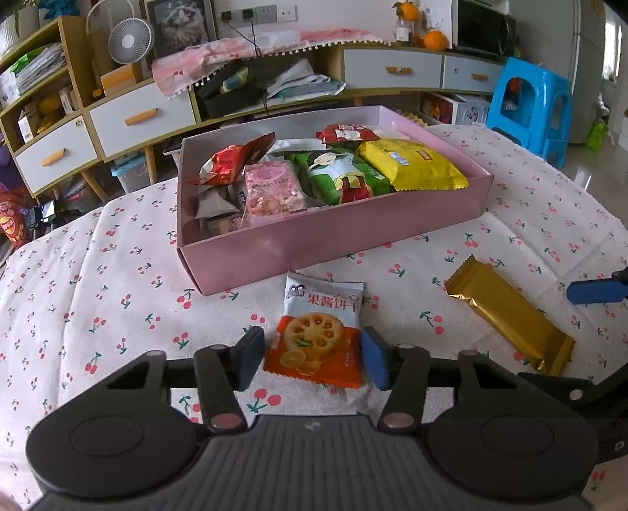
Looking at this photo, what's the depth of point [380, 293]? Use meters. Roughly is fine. roughly 0.18 m
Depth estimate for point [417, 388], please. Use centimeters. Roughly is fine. roughly 7 cm
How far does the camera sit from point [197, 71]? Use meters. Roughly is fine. roughly 0.71 m
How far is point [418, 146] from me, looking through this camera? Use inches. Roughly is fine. roughly 8 in
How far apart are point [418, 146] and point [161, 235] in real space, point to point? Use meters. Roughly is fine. roughly 0.23 m
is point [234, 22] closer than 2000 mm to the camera yes
